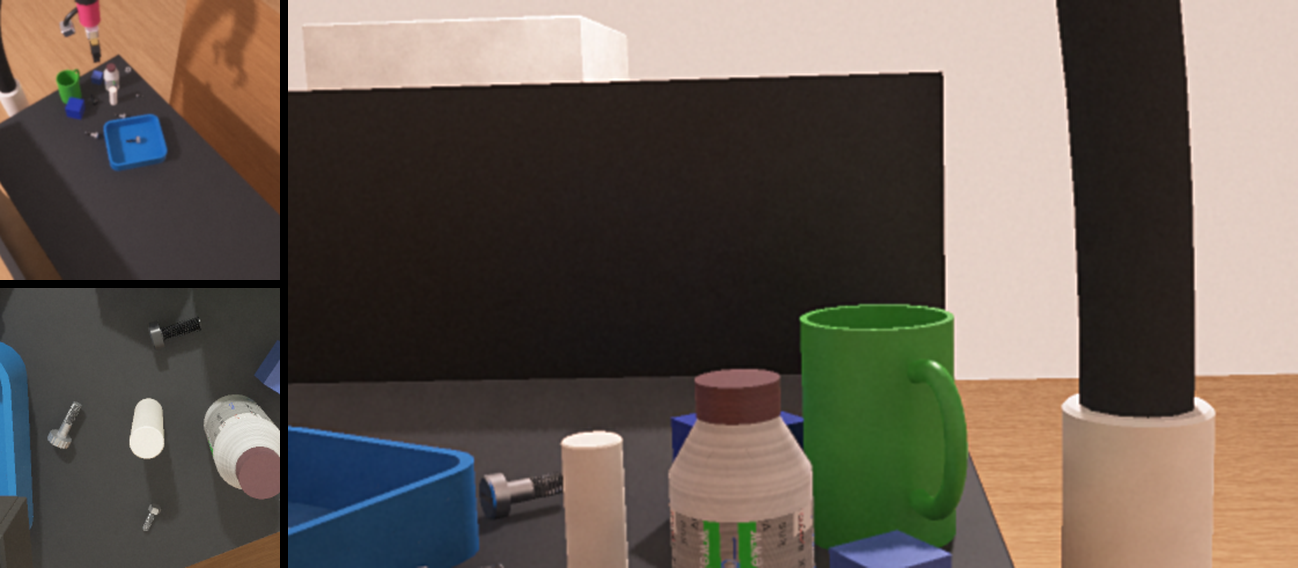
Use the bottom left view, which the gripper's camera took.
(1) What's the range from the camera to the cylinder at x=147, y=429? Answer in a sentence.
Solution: From where the picture was taken, the cylinder at x=147, y=429 is about 294 mm away.
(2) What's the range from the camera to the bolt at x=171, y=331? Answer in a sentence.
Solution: From where the picture was taken, the bolt at x=171, y=331 is about 332 mm away.
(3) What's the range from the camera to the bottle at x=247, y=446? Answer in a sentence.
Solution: From where the picture was taken, the bottle at x=247, y=446 is about 279 mm away.
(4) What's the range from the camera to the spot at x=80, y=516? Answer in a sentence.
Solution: From where the picture was taken, the spot at x=80, y=516 is about 402 mm away.
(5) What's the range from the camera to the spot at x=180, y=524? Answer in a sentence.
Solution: From where the picture was taken, the spot at x=180, y=524 is about 401 mm away.
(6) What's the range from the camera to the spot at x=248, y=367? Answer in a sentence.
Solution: From where the picture was taken, the spot at x=248, y=367 is about 354 mm away.
